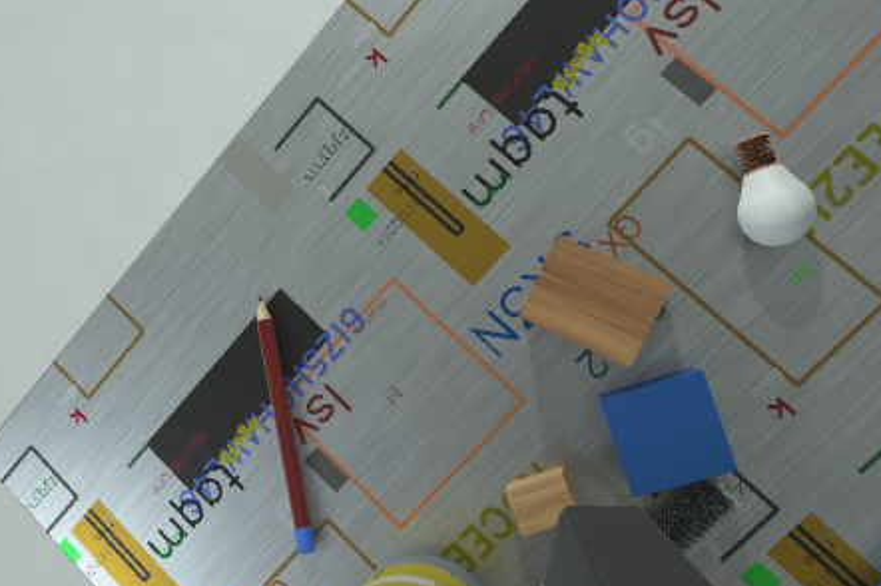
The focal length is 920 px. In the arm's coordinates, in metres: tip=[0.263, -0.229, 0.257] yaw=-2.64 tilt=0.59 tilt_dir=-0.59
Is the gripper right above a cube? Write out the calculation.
Cube: at (668, 431)
Going straight down, the gripper lands at: (505, 374)
Offset right in the picture ~ 0.066 m
Offset up in the picture ~ -0.018 m
Picture right, in the arm's axes = (cos(yaw), sin(yaw)) = (cos(-2.64), sin(-2.64)) = (-0.877, -0.481)
Picture up, in the arm's axes = (-sin(yaw), cos(yaw)) = (0.481, -0.877)
Move = offset right * picture right + offset up * picture up = 0.066 * (-0.877, -0.481) + (-0.018) * (0.481, -0.877) = (-0.067, -0.016) m
Target = tip + move = (0.263, -0.229) + (-0.067, -0.016) = (0.196, -0.245) m
Length of the move = sqrt((-0.067)**2 + (-0.016)**2) = 0.069 m
Lined up (within 0.02 m)? 0.069 >= 0.02, so no
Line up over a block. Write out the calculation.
Block: at (594, 299)
Going straight down, the gripper lands at: (505, 374)
Offset right in the picture ~ 0.038 m
Offset up in the picture ~ 0.033 m
Picture right, in the arm's axes = (cos(yaw), sin(yaw)) = (cos(-2.64), sin(-2.64)) = (-0.877, -0.481)
Picture up, in the arm's axes = (-sin(yaw), cos(yaw)) = (0.481, -0.877)
Move = offset right * picture right + offset up * picture up = 0.038 * (-0.877, -0.481) + 0.033 * (0.481, -0.877) = (-0.017, -0.047) m
Target = tip + move = (0.263, -0.229) + (-0.017, -0.047) = (0.246, -0.276) m
Length of the move = sqrt((-0.017)**2 + (-0.047)**2) = 0.050 m
Lined up before the move (within 0.02 m)? 0.050 >= 0.02, so no
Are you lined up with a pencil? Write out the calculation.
Pencil: at (284, 431)
Going straight down, the gripper lands at: (505, 374)
Offset right in the picture ~ -0.101 m
Offset up in the picture ~ -0.030 m
Picture right, in the arm's axes = (cos(yaw), sin(yaw)) = (cos(-2.64), sin(-2.64)) = (-0.877, -0.481)
Picture up, in the arm's axes = (-sin(yaw), cos(yaw)) = (0.481, -0.877)
Move = offset right * picture right + offset up * picture up = -0.101 * (-0.877, -0.481) + (-0.030) * (0.481, -0.877) = (0.074, 0.075) m
Target = tip + move = (0.263, -0.229) + (0.074, 0.075) = (0.337, -0.154) m
Length of the move = sqrt(0.074**2 + 0.075**2) = 0.105 m
Lined up (within 0.02 m)? 0.105 >= 0.02, so no
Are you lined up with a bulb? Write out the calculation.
Bulb: at (772, 196)
Going straight down, the gripper lands at: (505, 374)
Offset right in the picture ~ 0.101 m
Offset up in the picture ~ 0.074 m
Picture right, in the arm's axes = (cos(yaw), sin(yaw)) = (cos(-2.64), sin(-2.64)) = (-0.877, -0.481)
Picture up, in the arm's axes = (-sin(yaw), cos(yaw)) = (0.481, -0.877)
Move = offset right * picture right + offset up * picture up = 0.101 * (-0.877, -0.481) + 0.074 * (0.481, -0.877) = (-0.053, -0.113) m
Target = tip + move = (0.263, -0.229) + (-0.053, -0.113) = (0.210, -0.342) m
Length of the move = sqrt((-0.053)**2 + (-0.113)**2) = 0.125 m
Lined up (within 0.02 m)? 0.125 >= 0.02, so no
